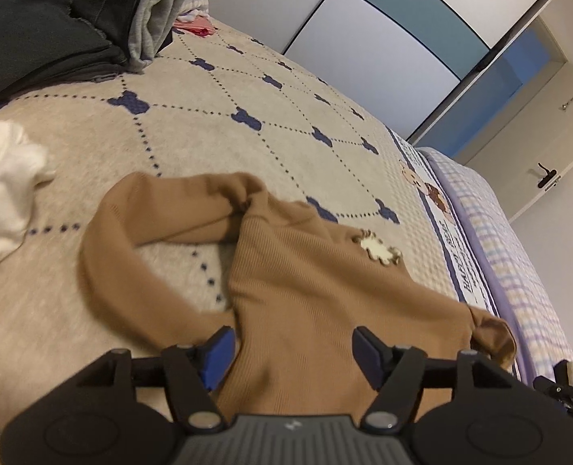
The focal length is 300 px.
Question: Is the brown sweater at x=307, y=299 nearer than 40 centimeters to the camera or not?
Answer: yes

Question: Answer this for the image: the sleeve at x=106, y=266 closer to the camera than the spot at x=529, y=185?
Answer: yes

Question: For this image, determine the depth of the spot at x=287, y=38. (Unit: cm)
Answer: The spot at x=287, y=38 sits about 135.4 centimeters away.

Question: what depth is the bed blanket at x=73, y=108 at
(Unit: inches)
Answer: Maybe 11.0 inches.

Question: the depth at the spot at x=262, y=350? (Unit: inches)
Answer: The depth is 7.6 inches.

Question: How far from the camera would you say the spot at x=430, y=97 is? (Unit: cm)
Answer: 146.0 centimeters.

